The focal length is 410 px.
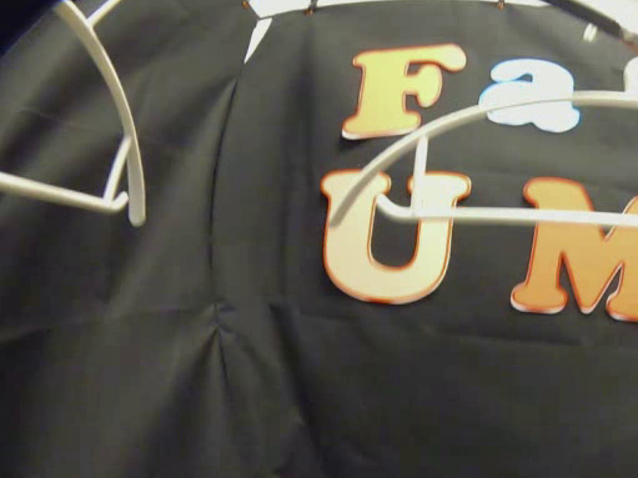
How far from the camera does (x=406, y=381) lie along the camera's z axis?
2.428ft

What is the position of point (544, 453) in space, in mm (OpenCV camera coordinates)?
(425, 493, 596)

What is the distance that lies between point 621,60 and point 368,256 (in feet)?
2.704

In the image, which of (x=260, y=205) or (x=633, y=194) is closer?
(x=633, y=194)

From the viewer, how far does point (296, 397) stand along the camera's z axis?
869mm

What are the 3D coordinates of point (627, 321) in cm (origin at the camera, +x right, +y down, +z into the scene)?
(58.4, 16.5, 58.1)

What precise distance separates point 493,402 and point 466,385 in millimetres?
70

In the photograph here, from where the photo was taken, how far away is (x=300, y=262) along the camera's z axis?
89.9 cm

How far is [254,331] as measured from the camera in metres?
0.901

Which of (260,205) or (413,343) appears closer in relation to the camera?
(413,343)

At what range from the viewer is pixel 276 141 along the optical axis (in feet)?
3.179

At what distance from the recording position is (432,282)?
759mm

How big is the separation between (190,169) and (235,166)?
0.120 m

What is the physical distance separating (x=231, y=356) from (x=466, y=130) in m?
0.761

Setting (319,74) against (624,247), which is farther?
(319,74)

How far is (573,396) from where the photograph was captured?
0.597 m

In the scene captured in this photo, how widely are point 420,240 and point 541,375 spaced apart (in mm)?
393

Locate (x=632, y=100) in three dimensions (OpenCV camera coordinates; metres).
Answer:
(0.168, -0.109, 0.174)

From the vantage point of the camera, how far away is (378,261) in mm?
815

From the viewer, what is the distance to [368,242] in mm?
829

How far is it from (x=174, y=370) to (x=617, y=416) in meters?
0.929
